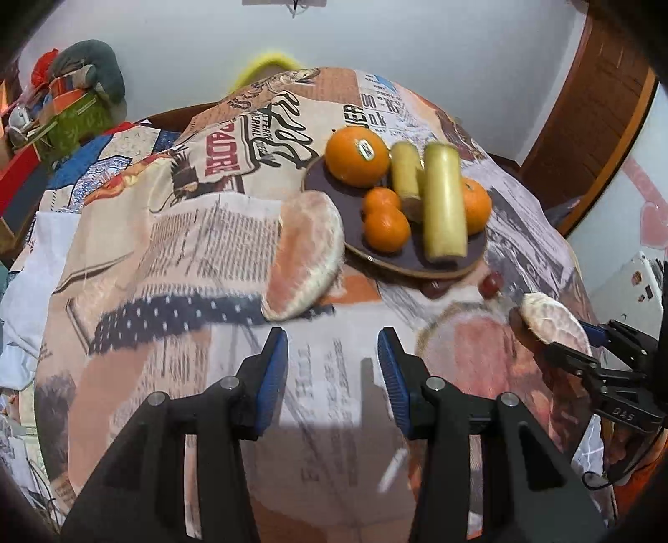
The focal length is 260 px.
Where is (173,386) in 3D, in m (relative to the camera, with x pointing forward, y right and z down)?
(0.119, -0.096, 0.069)

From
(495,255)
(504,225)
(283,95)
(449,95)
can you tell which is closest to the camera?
(495,255)

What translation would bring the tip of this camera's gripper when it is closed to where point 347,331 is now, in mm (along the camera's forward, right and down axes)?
(31, 9, 5)

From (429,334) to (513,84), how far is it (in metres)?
2.118

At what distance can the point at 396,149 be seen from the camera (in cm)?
26.5

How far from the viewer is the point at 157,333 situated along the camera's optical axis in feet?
0.432

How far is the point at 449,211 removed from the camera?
183 mm

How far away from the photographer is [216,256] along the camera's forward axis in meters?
0.171

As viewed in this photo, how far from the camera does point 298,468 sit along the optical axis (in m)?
0.103

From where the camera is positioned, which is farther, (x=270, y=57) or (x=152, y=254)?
(x=270, y=57)

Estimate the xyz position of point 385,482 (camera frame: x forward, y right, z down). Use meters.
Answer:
(0.101, 0.027, 0.114)

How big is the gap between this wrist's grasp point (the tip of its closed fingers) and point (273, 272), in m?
0.060

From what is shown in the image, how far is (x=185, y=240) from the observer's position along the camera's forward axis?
17.4 centimetres

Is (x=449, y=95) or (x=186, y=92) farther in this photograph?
(x=449, y=95)

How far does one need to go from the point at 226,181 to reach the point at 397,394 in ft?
0.728

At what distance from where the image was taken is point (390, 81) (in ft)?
1.794

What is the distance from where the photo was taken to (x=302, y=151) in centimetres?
29.5

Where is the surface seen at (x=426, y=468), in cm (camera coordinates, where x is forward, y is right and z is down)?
(4.5, 2.2, 4.8)

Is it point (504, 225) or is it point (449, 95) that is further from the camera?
point (449, 95)

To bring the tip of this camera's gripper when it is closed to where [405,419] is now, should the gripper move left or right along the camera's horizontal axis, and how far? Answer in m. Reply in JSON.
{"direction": "right", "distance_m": 0.022}

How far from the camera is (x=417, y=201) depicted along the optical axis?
21.7 centimetres

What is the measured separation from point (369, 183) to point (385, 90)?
1.460 feet

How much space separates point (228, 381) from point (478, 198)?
24.1cm

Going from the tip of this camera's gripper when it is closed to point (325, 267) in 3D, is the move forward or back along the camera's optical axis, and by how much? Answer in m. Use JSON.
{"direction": "forward", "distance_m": 0.029}

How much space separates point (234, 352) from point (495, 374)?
178 mm

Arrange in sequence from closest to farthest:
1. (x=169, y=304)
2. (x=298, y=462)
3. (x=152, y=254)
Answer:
(x=298, y=462)
(x=169, y=304)
(x=152, y=254)

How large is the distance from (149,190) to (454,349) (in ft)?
1.062
